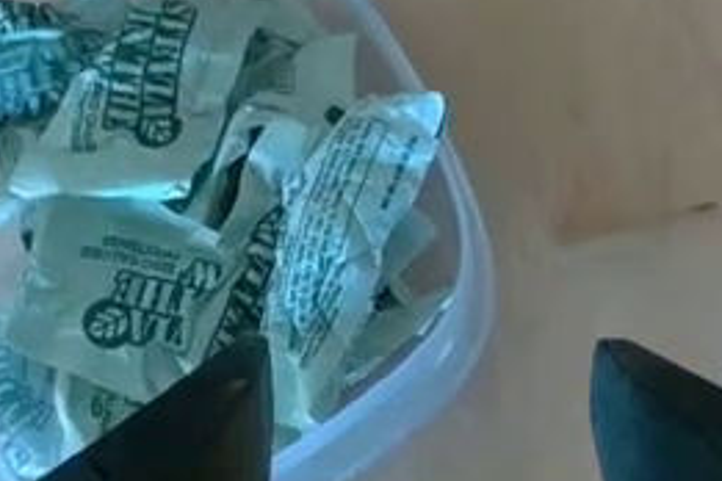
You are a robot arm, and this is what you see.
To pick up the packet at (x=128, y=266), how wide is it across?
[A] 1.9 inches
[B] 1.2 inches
[B]
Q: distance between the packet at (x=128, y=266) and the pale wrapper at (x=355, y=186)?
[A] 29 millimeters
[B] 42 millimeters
[B]
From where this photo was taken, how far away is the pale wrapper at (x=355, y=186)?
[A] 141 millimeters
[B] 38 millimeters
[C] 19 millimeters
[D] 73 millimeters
[A]
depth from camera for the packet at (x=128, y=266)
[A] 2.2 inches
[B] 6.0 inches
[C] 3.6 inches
[B]
